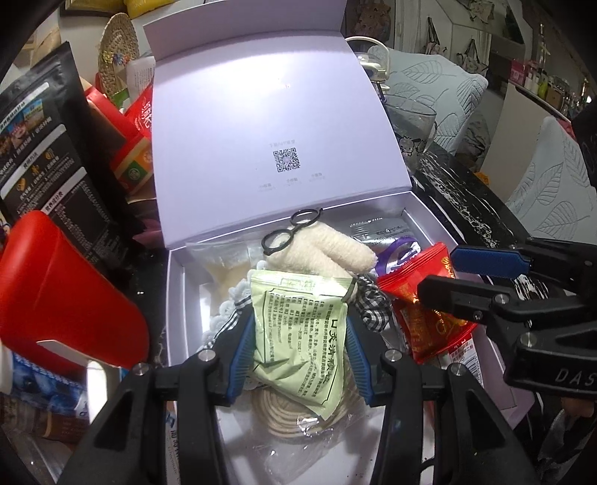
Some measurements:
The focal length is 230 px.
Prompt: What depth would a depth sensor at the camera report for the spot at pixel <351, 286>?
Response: 11.6 cm.

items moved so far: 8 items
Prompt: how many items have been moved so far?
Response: 8 items have been moved so far.

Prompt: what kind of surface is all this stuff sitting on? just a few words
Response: a dark marble-patterned tabletop

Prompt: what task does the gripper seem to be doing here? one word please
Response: packing

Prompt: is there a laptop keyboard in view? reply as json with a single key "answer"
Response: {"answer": "no"}

